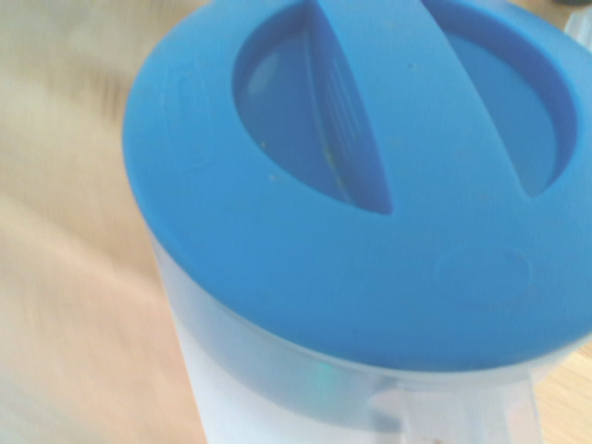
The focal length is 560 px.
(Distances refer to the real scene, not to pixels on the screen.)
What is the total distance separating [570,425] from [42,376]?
14.75 inches

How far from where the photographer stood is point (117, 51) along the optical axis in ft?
1.73

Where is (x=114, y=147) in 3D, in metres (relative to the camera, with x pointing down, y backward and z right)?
(-0.060, -0.489, -0.159)

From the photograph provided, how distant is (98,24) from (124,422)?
1.191 feet

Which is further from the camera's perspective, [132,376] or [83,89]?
[83,89]

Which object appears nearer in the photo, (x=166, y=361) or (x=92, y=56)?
(x=166, y=361)

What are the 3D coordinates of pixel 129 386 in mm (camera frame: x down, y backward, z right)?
(123, -411, -121)

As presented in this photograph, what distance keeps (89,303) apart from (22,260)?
69mm

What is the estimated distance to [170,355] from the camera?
418 mm

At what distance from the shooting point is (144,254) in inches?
17.70

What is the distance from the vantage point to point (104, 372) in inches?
16.36

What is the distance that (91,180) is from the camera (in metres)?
0.48

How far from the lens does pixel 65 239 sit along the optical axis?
0.46 meters

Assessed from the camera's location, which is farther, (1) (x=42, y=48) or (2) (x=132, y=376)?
(1) (x=42, y=48)

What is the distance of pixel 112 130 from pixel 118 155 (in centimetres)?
2.7

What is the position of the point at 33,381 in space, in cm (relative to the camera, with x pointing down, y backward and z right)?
(12.1, -41.5, -19.3)

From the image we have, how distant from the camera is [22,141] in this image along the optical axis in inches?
19.47

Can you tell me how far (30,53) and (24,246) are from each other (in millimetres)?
194

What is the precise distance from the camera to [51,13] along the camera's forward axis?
546 millimetres

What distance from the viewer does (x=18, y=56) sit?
1.736 feet
